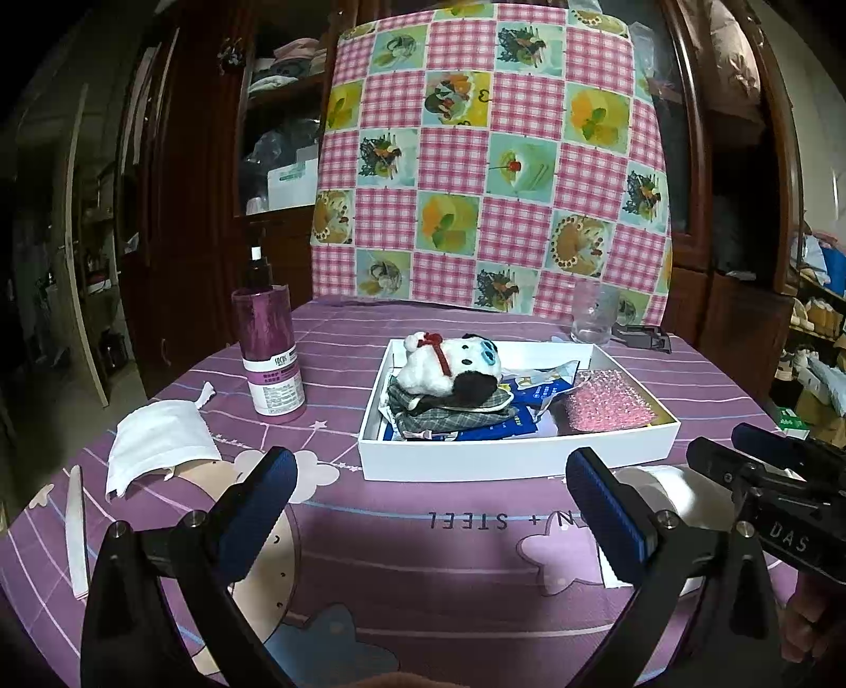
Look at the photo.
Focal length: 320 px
The white cloth pouch appears at a camera distance of 0.211 m.
As far as I can tell, the grey plaid cloth is 0.250 m from the camera.
Width-wise, the black-and-white plush toy comes in at 0.052 m.
The 3D distance between the grey plaid cloth located at (450, 416) and the black-and-white plush toy located at (450, 365) comes to 0.043 m.
Measured end to end, the black-and-white plush toy is approximately 0.080 m.
Of the white box and the purple spray bottle, the more distant from the viewpoint is the purple spray bottle.
